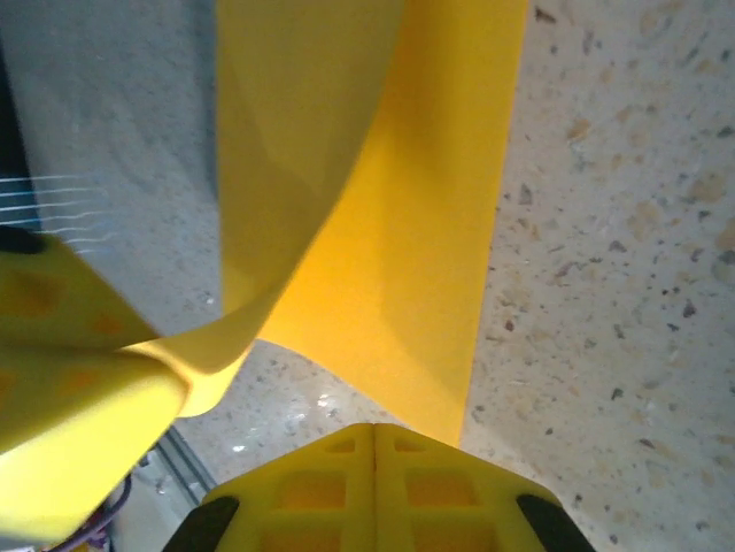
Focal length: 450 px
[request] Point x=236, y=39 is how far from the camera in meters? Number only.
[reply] 0.139
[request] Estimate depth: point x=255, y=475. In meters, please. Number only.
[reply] 0.070
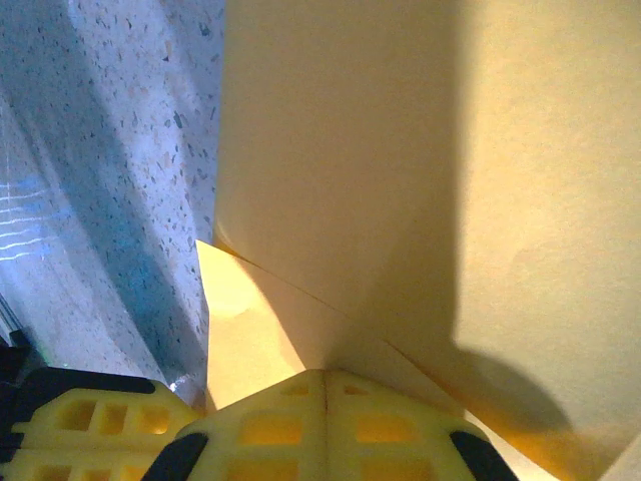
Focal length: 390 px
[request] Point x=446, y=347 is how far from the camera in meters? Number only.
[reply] 0.070
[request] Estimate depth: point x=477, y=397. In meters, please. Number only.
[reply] 0.068
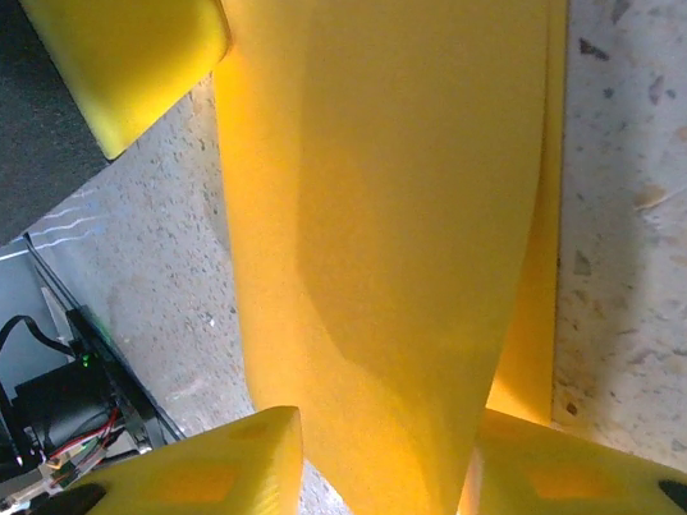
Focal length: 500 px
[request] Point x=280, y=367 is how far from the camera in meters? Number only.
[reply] 0.159
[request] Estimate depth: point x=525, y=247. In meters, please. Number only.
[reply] 0.075
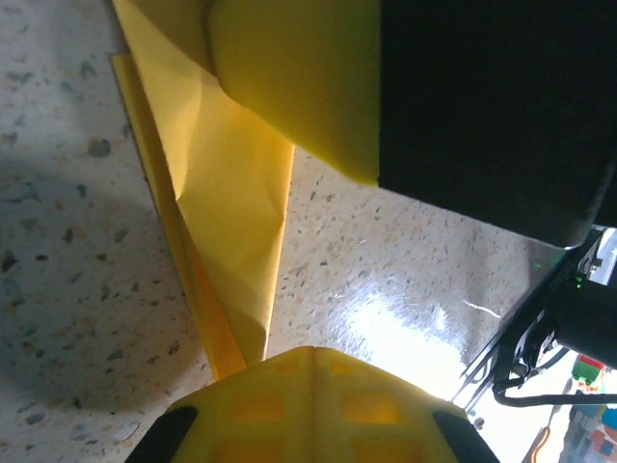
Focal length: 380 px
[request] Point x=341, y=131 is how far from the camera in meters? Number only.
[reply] 0.054
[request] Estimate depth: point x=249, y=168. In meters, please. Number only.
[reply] 0.083
